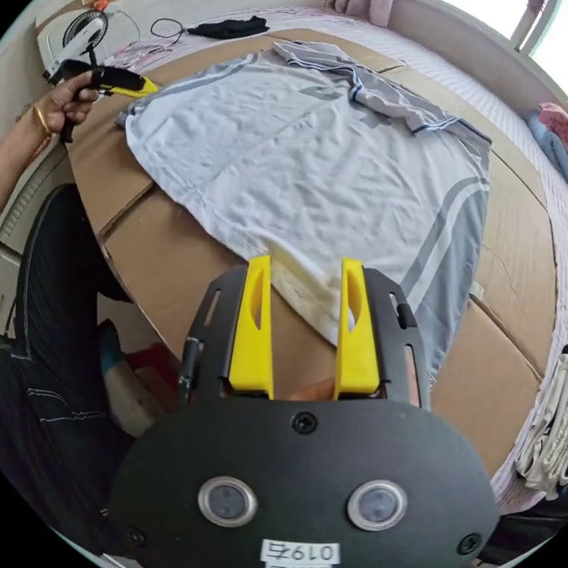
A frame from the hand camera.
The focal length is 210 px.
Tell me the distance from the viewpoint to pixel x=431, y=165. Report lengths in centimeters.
29.2 cm
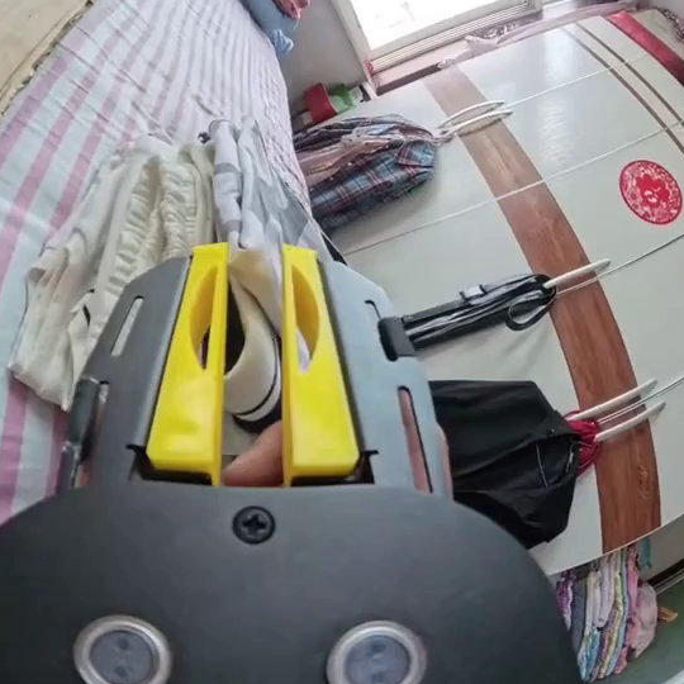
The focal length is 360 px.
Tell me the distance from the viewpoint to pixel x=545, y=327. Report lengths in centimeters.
146.9 cm
